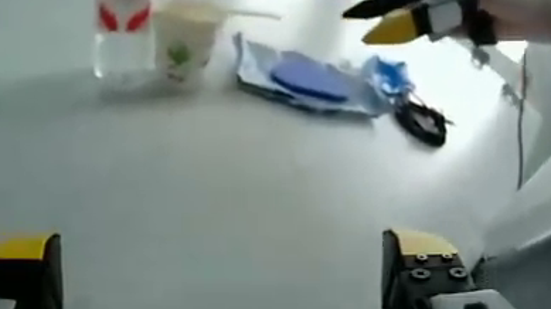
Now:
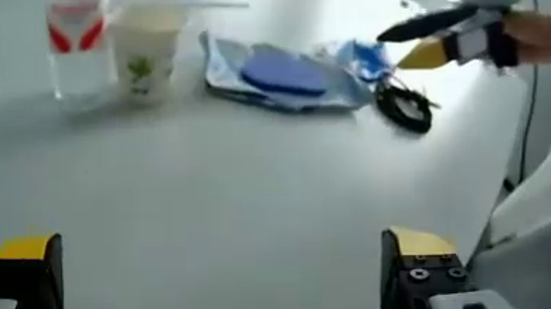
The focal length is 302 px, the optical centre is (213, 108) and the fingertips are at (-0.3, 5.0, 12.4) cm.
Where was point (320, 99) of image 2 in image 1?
[342, 105]
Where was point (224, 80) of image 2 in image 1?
[254, 78]
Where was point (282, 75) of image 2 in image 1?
[308, 80]
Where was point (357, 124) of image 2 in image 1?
[375, 131]
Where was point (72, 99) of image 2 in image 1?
[112, 78]
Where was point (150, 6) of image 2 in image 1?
[191, 1]
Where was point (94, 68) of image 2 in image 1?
[136, 51]
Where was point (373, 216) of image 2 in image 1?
[381, 220]
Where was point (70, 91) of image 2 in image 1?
[110, 69]
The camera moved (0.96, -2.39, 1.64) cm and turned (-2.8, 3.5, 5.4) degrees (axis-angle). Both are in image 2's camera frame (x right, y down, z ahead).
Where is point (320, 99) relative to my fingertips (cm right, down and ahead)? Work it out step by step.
In image 1: (342, 105)
Lens distortion: small
With the camera's turn undone = (342, 105) rotated by (2.8, -3.5, -5.4) degrees = (320, 79)
Disparity in y = 79 - 99 = -20 px
Pixels from centre = 79 - 108 = -29 px
Depth = (focal length × move down - pixels from centre × move ahead) / disparity = (302 × (-2.39) - (-29) × 1.64) / (-20) = (-721.78 - (-47.56)) / (-20) = -674.22 / (-20) = 33.7 cm
Right of the camera ≈ 12.5 cm
Down from the camera ≈ -1.0 cm
Offset = (right, down, depth) - fingertips = (12.5, -1.0, 33.7) - (-0.3, 5.0, 12.4) = (12.8, -6.0, 21.3) cm
Between the fingers? no
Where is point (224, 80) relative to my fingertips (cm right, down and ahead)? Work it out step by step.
In image 1: (254, 78)
Lens distortion: small
With the camera's turn undone = (254, 78) rotated by (2.8, -3.5, -5.4) degrees = (232, 60)
Disparity in y = 60 - 80 = -20 px
Pixels from centre = 60 - 108 = -48 px
Depth = (focal length × move down - pixels from centre × move ahead) / disparity = (302 × (-2.39) - (-48) × 1.64) / (-20) = (-721.78 - (-78.72)) / (-20) = -643.06 / (-20) = 32.2 cm
Right of the camera = (x - centre x) × depth / focal length = (224 - 213) × 32.2 / 302 = 1.2 cm
Down from the camera = (y - centre y) × depth / focal length = (80 - 108) × 32.2 / 302 = -3.0 cm
Offset = (right, down, depth) - fingertips = (1.2, -3.0, 32.2) - (-0.3, 5.0, 12.4) = (1.5, -8.0, 19.8) cm
Between the fingers? no
